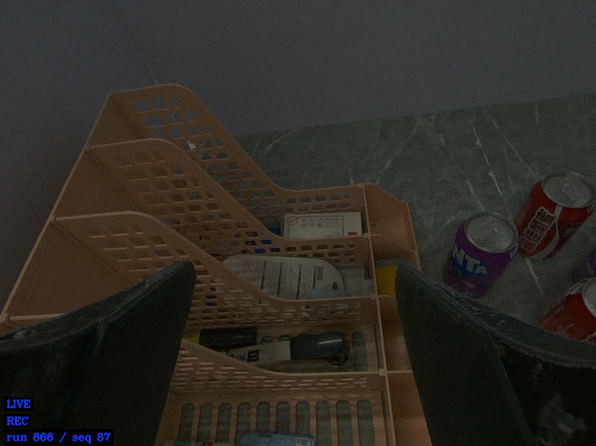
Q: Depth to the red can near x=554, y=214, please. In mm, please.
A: The depth of the red can near x=554, y=214 is 408 mm.
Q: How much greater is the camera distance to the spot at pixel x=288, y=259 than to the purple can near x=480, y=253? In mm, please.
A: Subtracting the depth of the purple can near x=480, y=253 from that of the spot at pixel x=288, y=259 gives 99 mm.
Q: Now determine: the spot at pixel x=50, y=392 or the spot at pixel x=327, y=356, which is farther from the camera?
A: When the spot at pixel x=50, y=392 and the spot at pixel x=327, y=356 are compared by camera distance, the farther is the spot at pixel x=327, y=356.
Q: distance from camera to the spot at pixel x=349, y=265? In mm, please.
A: The distance from the camera to the spot at pixel x=349, y=265 is 500 mm.
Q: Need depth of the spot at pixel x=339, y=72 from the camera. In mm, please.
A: In camera coordinates, the spot at pixel x=339, y=72 has a depth of 616 mm.
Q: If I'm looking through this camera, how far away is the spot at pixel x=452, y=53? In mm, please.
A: The depth of the spot at pixel x=452, y=53 is 586 mm.
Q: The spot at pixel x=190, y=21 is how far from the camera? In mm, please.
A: The spot at pixel x=190, y=21 has a depth from the camera of 542 mm.
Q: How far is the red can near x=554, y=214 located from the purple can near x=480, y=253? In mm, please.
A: Between the red can near x=554, y=214 and the purple can near x=480, y=253, the distance is 107 mm.
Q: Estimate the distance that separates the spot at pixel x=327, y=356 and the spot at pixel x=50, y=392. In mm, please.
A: Between the spot at pixel x=327, y=356 and the spot at pixel x=50, y=392, the distance is 362 mm.
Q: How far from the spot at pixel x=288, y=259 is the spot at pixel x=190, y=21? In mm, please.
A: Measured in 3D, the distance from the spot at pixel x=190, y=21 to the spot at pixel x=288, y=259 is 387 mm.
